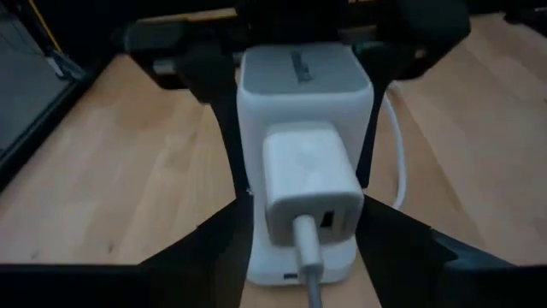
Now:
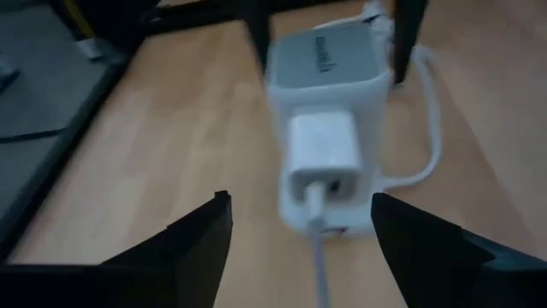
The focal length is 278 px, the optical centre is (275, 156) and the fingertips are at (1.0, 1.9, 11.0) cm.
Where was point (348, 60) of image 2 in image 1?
[330, 72]
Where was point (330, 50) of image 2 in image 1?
[308, 63]
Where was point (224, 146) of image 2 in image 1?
[187, 174]
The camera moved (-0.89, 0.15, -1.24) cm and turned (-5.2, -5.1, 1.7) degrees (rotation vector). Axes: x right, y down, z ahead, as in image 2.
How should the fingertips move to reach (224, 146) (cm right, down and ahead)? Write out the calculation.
Match in image 1: (187, 174)
Lens distortion: small
Without the rotation = (187, 174) rotated by (5.2, 5.1, -1.7) degrees = (214, 151)
Parallax in x = 214 - 224 = -10 px
Pixels from centre = 214 - 275 = -61 px
Depth = (focal length * move right - pixels from centre * move ahead) / parallax = (278 * (-0.89) - (-61) * (-1.24)) / (-10) = (-247.42 - 75.64) / (-10) = -323.06 / (-10) = 32.3 cm
Right of the camera = (x - centre x) * depth / focal length = (224 - 275) * 32.3 / 278 = -5.9 cm
Down from the camera = (y - centre y) * depth / focal length = (146 - 156) * 32.3 / 278 = -1.2 cm
From the fingertips = (right, down, depth) - fingertips = (-5.9, -1.2, 32.3) - (1.0, 1.9, 11.0) = (-6.9, -3.1, 21.3) cm
Between the fingers? no
